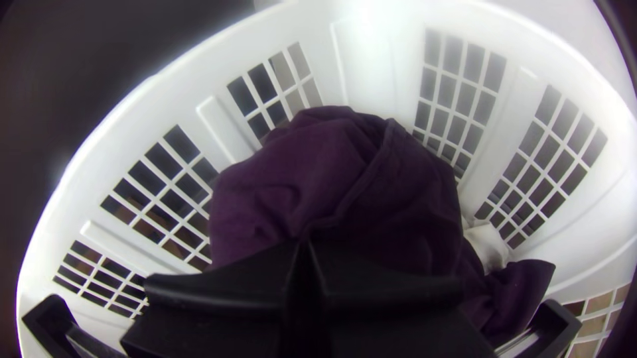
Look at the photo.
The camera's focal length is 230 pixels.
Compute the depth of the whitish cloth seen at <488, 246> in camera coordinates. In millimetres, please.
205 mm
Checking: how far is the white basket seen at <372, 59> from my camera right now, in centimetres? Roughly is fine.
22 cm
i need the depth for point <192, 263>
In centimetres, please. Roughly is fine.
25 cm
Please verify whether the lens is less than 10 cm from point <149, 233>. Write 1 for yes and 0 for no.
0
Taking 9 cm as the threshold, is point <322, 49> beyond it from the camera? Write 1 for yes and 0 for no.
1
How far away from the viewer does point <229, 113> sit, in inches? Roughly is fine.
8 in
